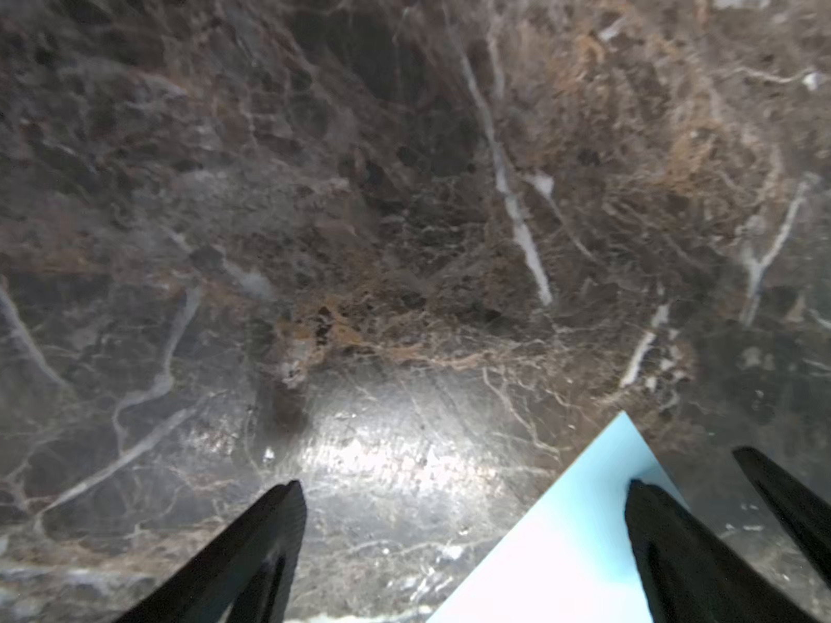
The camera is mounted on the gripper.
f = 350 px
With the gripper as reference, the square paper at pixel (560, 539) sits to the right.
